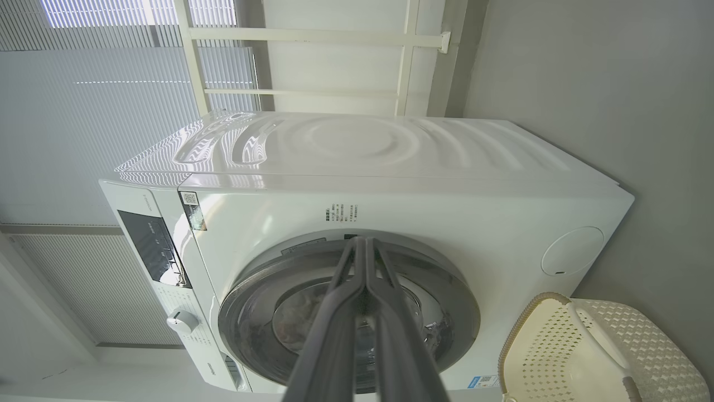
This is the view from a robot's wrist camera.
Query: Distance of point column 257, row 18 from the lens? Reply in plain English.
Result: That's 97.6 centimeters.
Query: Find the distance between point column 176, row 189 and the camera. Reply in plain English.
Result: 34.8 centimeters or so.
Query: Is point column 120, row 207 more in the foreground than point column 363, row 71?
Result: yep
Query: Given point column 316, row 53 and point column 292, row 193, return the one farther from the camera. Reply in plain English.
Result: point column 316, row 53
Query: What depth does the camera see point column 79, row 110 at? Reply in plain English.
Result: 115.5 centimeters, roughly.
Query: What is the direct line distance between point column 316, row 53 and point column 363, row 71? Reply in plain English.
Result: They're about 20.0 centimeters apart.
